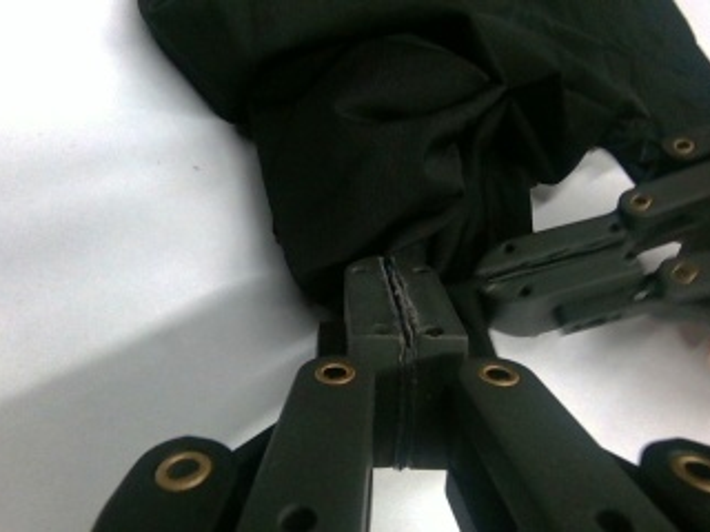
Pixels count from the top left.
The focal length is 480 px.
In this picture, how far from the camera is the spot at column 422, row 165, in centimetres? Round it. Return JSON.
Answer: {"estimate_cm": 10}
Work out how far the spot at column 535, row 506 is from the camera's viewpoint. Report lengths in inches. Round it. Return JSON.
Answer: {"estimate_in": 2}
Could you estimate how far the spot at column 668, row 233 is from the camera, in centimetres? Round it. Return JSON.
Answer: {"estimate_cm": 14}
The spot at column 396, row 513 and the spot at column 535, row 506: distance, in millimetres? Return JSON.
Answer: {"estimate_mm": 78}
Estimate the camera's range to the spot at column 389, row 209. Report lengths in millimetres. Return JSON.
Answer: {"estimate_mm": 97}
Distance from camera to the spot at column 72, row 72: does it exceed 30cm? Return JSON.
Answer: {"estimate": false}
